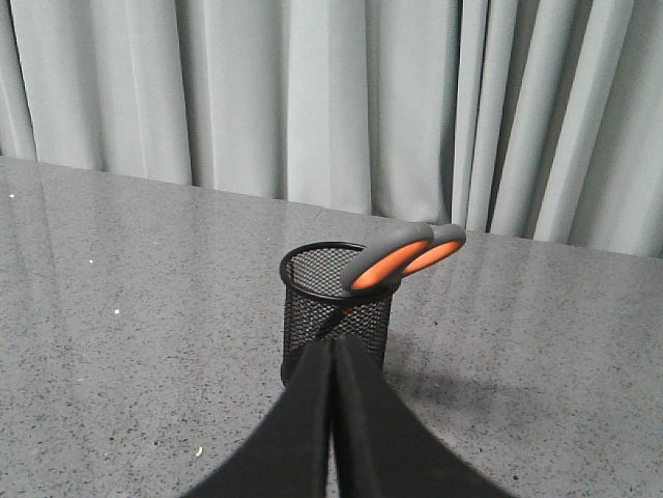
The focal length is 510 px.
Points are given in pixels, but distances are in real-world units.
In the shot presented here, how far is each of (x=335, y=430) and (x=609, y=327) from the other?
0.499 metres

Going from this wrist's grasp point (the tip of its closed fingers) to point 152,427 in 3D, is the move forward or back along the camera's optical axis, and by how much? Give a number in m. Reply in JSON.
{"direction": "forward", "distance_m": 0.230}

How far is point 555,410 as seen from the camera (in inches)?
15.46

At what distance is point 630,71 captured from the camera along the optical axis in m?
0.633

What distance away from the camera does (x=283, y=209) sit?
73.3 cm

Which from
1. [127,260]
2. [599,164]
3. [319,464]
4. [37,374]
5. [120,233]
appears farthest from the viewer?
[599,164]

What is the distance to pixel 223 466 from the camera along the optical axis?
0.223 feet

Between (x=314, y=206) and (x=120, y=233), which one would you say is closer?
(x=120, y=233)

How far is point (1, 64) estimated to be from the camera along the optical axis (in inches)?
30.33

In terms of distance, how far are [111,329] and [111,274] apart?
0.103 meters

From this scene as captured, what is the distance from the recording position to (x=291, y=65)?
2.289ft

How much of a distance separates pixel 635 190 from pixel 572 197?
3.06 inches

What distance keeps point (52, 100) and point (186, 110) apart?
8.24 inches

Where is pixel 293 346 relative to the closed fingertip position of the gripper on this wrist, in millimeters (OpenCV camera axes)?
(-31, 46, 251)

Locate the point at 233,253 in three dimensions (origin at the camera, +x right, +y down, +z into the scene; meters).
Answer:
(-0.120, 0.018, 0.594)

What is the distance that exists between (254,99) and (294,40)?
0.329 feet

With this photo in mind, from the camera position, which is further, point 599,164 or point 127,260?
point 599,164

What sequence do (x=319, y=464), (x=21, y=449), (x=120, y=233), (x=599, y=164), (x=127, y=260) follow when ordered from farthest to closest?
(x=599, y=164) > (x=120, y=233) > (x=127, y=260) > (x=21, y=449) > (x=319, y=464)

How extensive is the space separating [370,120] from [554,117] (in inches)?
9.74

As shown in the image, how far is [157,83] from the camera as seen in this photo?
0.729 m

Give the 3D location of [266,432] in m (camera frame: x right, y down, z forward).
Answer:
(-0.010, 0.029, 0.076)

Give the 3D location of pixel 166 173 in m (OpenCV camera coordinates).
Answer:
(-0.263, -0.100, 0.791)

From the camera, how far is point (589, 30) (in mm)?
623

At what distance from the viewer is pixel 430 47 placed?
0.671 meters

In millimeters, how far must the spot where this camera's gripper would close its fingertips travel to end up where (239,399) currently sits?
285

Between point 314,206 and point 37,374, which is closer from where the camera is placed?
point 37,374

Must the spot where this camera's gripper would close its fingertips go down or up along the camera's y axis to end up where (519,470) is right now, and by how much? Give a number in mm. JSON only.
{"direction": "down", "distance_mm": 121}
